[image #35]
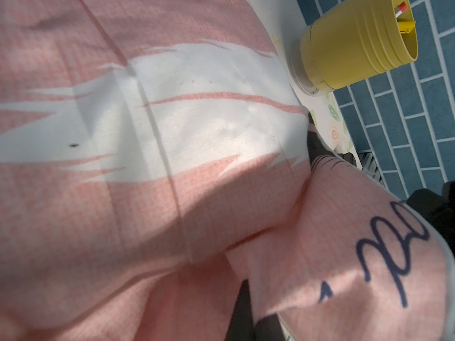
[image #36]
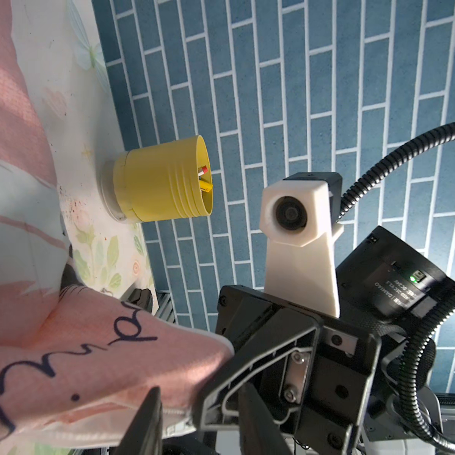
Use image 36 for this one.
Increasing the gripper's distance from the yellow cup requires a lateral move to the right.
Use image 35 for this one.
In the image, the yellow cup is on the right.
